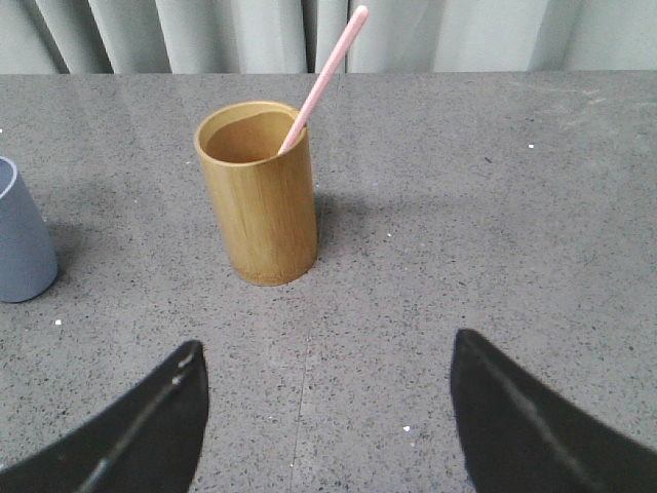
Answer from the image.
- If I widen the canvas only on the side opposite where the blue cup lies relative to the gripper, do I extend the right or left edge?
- right
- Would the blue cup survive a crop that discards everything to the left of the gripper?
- no
